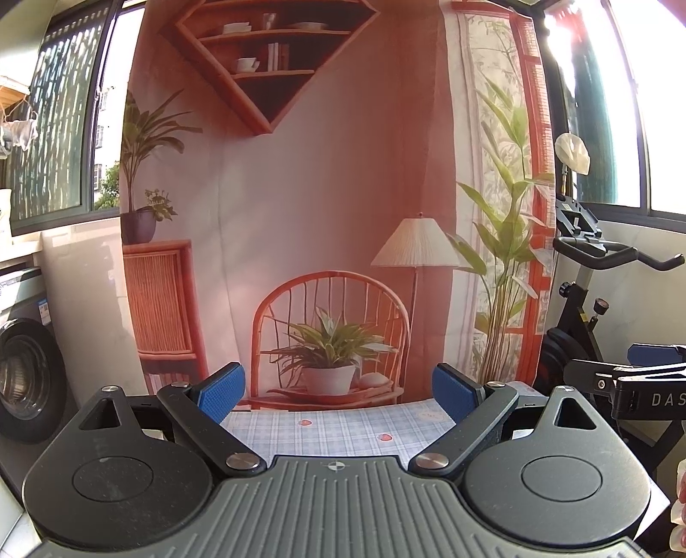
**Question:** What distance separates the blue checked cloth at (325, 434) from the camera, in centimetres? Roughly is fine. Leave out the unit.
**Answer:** 65

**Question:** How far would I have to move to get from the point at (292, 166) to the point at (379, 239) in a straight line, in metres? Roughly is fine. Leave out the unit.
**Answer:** 0.27

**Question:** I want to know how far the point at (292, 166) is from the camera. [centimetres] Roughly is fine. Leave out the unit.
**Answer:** 70

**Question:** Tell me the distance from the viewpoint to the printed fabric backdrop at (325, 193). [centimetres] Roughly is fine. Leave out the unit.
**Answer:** 72

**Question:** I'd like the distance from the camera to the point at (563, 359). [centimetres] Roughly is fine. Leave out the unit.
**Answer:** 91

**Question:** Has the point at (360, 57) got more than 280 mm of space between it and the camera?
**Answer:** Yes.

